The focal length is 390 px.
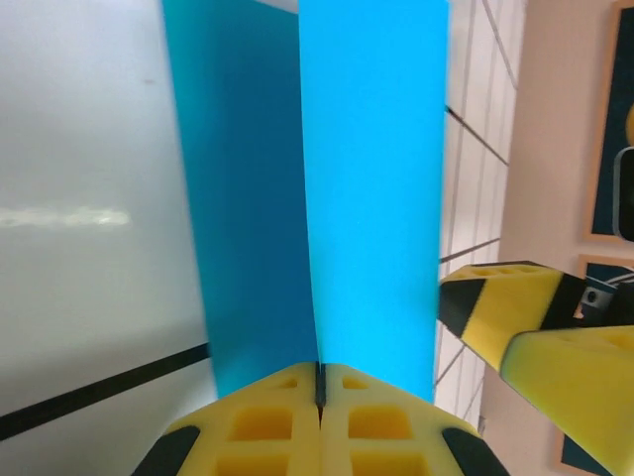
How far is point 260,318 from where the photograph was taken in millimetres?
109

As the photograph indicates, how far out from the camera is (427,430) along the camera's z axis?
0.207ft

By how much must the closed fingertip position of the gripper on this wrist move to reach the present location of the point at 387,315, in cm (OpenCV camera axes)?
(2.1, -1.1, 2.6)

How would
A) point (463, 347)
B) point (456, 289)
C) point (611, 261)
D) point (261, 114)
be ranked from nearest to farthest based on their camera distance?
point (261, 114), point (456, 289), point (463, 347), point (611, 261)

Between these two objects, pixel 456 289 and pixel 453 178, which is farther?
pixel 453 178

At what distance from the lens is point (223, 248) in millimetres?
95

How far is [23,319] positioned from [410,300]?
0.10 m

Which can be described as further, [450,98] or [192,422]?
[450,98]

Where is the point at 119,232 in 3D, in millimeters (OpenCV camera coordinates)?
(-36, -1, 72)

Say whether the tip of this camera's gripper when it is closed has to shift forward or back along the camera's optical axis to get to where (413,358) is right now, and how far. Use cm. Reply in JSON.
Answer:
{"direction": "forward", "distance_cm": 4.2}

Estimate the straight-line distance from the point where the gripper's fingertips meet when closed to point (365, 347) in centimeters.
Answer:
2.4

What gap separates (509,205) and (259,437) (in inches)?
23.76

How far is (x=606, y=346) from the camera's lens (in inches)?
4.21

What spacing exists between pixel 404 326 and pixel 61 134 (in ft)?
0.35

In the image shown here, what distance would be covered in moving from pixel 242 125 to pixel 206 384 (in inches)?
2.51

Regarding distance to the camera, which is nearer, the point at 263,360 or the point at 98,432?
the point at 98,432

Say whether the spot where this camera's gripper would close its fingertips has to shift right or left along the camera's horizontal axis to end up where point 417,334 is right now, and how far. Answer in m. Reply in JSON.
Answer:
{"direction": "right", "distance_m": 0.034}

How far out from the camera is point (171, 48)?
0.252ft

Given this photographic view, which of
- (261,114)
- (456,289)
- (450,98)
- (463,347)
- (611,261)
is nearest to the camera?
(261,114)

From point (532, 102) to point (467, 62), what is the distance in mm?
361

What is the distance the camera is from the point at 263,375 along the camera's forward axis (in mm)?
113

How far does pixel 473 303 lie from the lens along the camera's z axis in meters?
0.17

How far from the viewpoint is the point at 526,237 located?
22.88 inches

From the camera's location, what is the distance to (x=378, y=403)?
0.07m

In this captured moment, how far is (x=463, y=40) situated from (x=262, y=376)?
256 mm

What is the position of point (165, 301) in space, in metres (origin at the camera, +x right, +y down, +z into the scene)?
(-0.032, 0.013, 0.082)

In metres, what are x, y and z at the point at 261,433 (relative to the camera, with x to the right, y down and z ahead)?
(-0.010, 0.036, 0.073)
